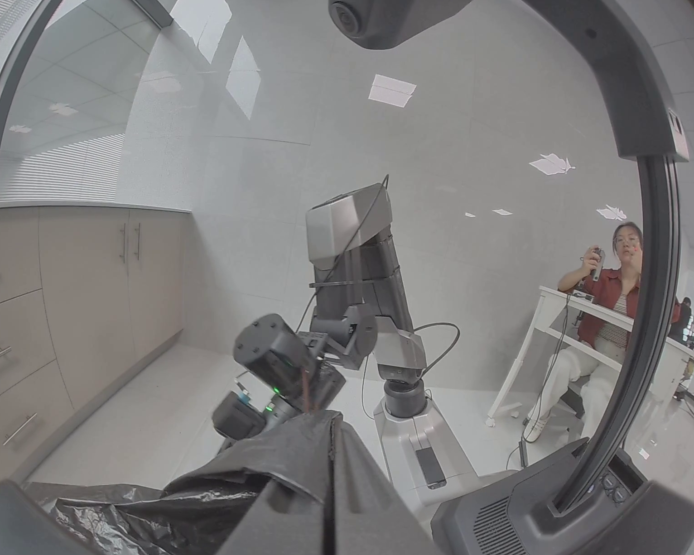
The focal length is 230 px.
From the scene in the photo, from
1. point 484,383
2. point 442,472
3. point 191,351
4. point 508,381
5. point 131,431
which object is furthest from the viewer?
point 484,383

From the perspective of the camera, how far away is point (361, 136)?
107.8 centimetres

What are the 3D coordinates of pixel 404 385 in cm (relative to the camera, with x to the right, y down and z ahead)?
(11.8, 21.1, 42.9)

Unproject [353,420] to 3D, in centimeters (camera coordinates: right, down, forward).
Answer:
(4.1, 66.6, 97.6)

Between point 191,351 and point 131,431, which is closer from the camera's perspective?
point 131,431

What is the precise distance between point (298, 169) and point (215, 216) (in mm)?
485

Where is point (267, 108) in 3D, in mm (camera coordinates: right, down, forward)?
(-381, -865, 1012)

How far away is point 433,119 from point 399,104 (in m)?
0.192

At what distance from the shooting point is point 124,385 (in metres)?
0.712

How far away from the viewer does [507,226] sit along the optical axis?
120.9 cm

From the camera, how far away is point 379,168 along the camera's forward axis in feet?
3.653

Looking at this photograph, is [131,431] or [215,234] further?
[215,234]

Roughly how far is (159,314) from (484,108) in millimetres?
2054

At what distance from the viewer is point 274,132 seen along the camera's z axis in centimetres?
103.9

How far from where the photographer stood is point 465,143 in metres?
1.114

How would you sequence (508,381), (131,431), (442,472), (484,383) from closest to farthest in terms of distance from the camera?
(442,472), (131,431), (508,381), (484,383)

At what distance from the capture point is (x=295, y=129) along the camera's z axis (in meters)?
1.046

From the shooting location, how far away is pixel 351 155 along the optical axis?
1.092 meters

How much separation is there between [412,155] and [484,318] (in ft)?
3.295

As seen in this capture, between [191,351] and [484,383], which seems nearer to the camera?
[191,351]

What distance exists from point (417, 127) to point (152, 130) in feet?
4.767

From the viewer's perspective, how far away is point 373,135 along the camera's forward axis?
1081 mm

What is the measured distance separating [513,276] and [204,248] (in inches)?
69.77
